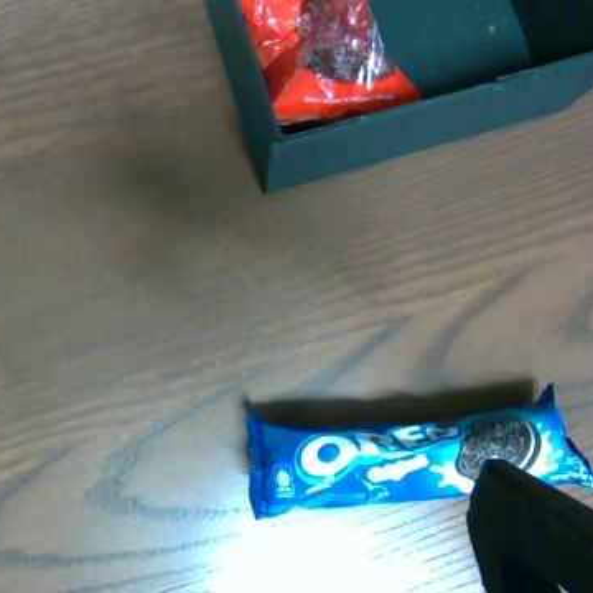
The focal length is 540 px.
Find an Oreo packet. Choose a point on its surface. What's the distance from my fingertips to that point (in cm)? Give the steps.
Where the fingertips would meet: pixel (214, 486), depth: about 9.5 cm
Oreo packet: pixel (382, 462), depth: about 27.9 cm
Forward = object depth - fingertip depth = 27.9 - 9.5 = 18.4 cm
Right of the fingertips: about 8.6 cm
Down from the fingertips: about 5.2 cm
Total distance = sqrt(forward^2 + right^2 + down^2) = sqrt(18.4^2 + 8.6^2 + 5.2^2) = 21.0 cm
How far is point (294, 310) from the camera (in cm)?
33.2
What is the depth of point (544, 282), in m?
0.33
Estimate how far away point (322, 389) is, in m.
0.33
